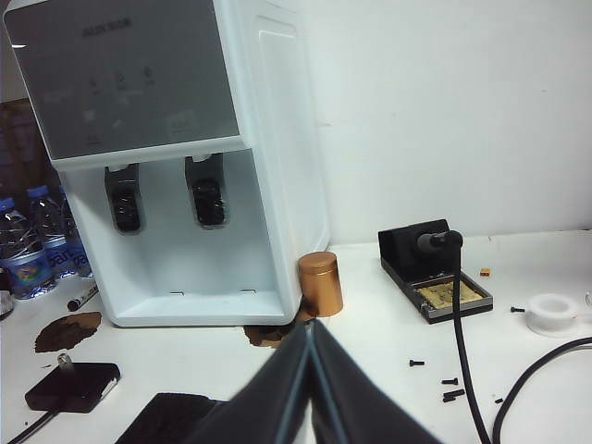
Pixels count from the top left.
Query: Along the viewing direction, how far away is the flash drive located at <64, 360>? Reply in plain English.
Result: It's 44.4 centimetres away.
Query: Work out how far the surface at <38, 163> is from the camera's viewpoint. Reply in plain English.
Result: I'd say 186.4 centimetres.
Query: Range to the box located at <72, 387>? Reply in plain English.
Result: It's about 40.8 centimetres away.
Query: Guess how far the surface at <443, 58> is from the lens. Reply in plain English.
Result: About 56.5 centimetres.
